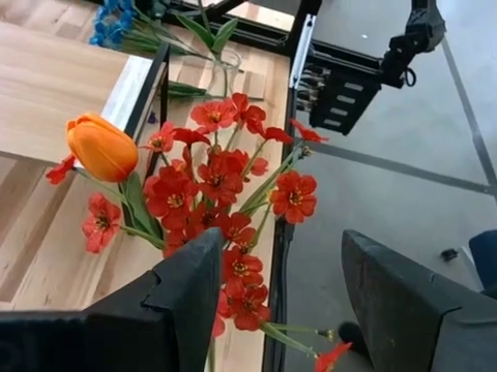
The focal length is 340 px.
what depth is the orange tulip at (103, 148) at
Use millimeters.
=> Depth: 191 millimeters.
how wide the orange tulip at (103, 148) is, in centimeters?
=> The orange tulip at (103, 148): about 2.9 centimeters.
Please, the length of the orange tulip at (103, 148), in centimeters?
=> Approximately 4.4 centimeters.
